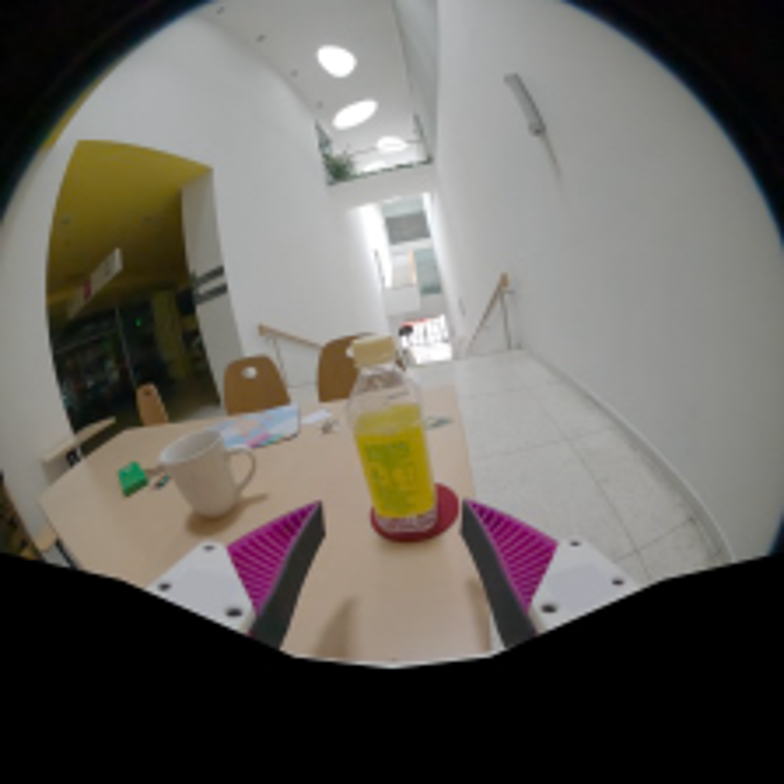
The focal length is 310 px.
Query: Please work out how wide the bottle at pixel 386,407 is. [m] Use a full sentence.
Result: In reality, the bottle at pixel 386,407 is 0.052 m wide.
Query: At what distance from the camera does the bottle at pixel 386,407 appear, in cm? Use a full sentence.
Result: Relative to the camera, the bottle at pixel 386,407 sits at a depth of 22.9 cm.
